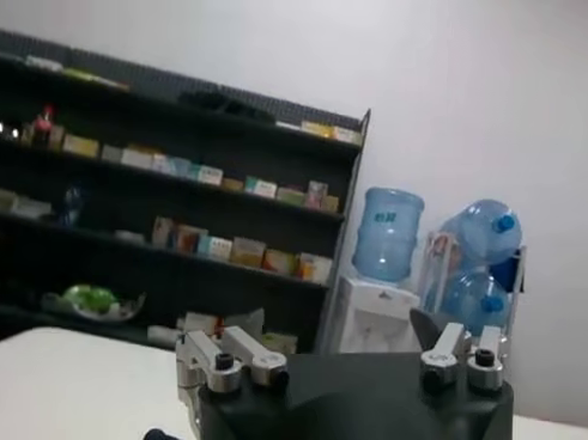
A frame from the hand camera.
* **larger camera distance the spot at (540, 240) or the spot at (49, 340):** The spot at (540, 240)
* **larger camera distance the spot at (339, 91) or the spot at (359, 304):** The spot at (339, 91)
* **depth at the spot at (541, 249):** 200 centimetres
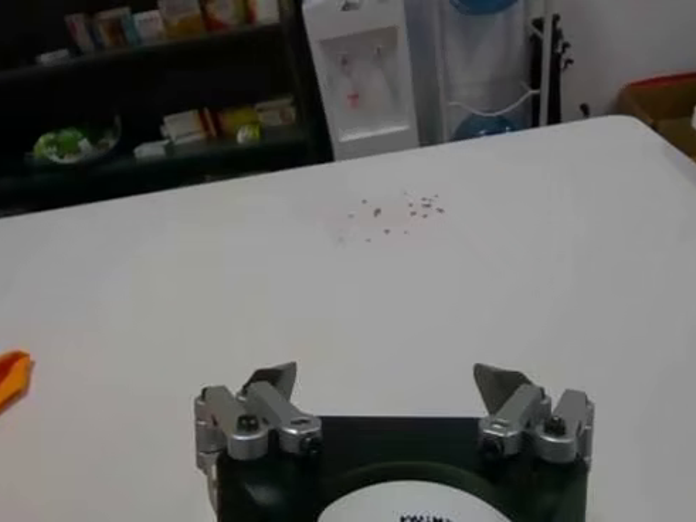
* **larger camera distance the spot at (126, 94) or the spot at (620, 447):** The spot at (126, 94)
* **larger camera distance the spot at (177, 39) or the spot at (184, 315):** The spot at (177, 39)
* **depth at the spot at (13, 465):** 34 centimetres
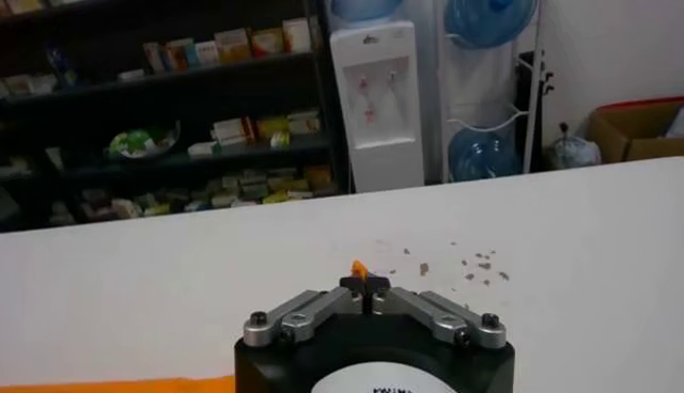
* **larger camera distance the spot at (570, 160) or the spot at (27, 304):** The spot at (570, 160)
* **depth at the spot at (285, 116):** 170 centimetres
